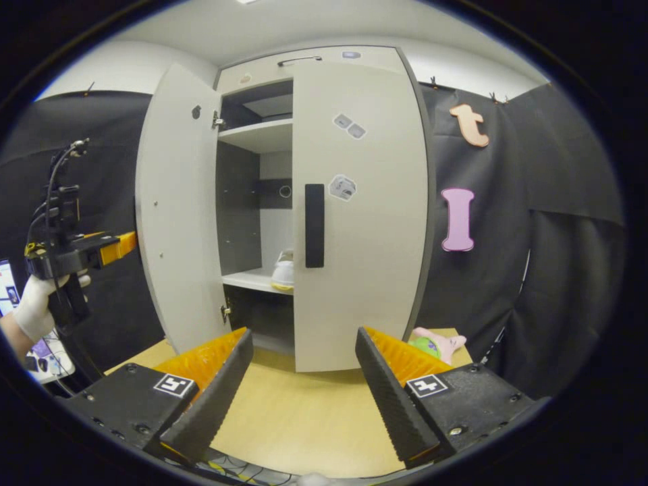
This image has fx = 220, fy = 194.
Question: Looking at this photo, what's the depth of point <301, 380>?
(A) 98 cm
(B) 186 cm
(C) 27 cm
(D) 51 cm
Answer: D

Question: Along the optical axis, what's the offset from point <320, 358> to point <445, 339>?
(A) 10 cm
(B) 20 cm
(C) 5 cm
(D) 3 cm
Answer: B

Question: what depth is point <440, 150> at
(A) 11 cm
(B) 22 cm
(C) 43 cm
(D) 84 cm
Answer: D

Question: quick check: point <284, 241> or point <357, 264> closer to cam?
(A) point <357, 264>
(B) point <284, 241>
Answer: A

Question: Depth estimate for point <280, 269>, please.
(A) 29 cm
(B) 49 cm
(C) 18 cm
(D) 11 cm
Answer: B

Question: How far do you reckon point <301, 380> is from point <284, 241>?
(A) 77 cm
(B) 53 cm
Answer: B

